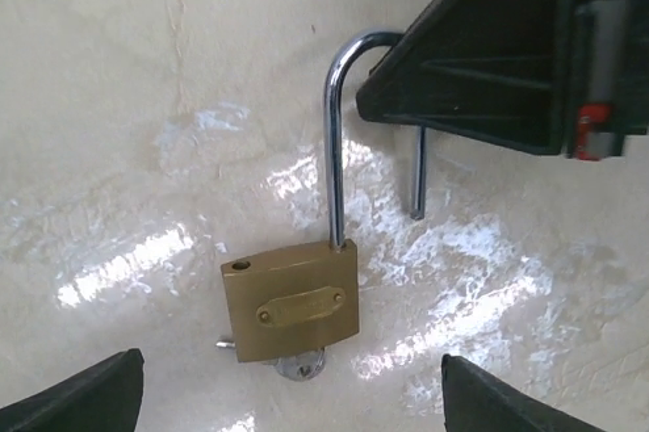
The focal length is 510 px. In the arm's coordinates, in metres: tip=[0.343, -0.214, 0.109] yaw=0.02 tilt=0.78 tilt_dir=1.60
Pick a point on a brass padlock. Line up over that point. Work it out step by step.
Brass padlock: pixel (293, 296)
Going straight down, the gripper lands at: (297, 330)
Gap right in the image ≈ -0.002 m
Gap up in the image ≈ 0.014 m
Image right, in the arm's axes = (cos(yaw), sin(yaw)) = (cos(0.02), sin(0.02)) = (1.000, 0.020)
Image up, in the arm's axes = (-sin(yaw), cos(yaw)) = (-0.020, 1.000)
Move = gap right × image right + gap up × image up = -0.002 × (1.000, 0.020) + 0.014 × (-0.020, 1.000) = (-0.002, 0.014) m
New position = tip + move = (0.343, -0.214) + (-0.002, 0.014) = (0.341, -0.200) m
Distance to move = √((-0.002)² + 0.014²) = 0.014 m
Lined up to begin with (within 0.02 m)? 0.014 < 0.02, so yes
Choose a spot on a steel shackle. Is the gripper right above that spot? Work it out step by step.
Steel shackle: pixel (372, 40)
Going straight down, the gripper lands at: (297, 330)
Gap right in the image ≈ 0.028 m
Gap up in the image ≈ 0.111 m
Image right, in the arm's axes = (cos(yaw), sin(yaw)) = (cos(0.02), sin(0.02)) = (1.000, 0.020)
Image up, in the arm's axes = (-sin(yaw), cos(yaw)) = (-0.020, 1.000)
Move = gap right × image right + gap up × image up = 0.028 × (1.000, 0.020) + 0.111 × (-0.020, 1.000) = (0.026, 0.112) m
New position = tip + move = (0.343, -0.214) + (0.026, 0.112) = (0.369, -0.102) m
Distance to move = √(0.026² + 0.112²) = 0.115 m
Lined up (within 0.02 m)? 0.115 ≥ 0.02, so no
